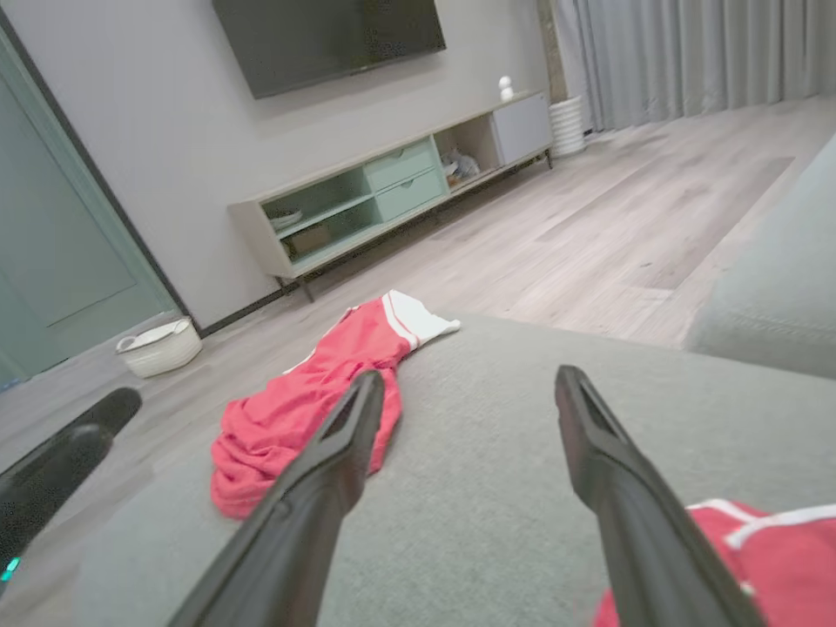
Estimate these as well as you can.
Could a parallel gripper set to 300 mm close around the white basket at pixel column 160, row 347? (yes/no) Yes
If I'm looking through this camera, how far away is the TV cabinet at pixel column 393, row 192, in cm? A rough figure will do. 222 cm
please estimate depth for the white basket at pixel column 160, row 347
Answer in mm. 1813 mm
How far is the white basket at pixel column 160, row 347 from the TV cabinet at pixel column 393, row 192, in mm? 1296 mm
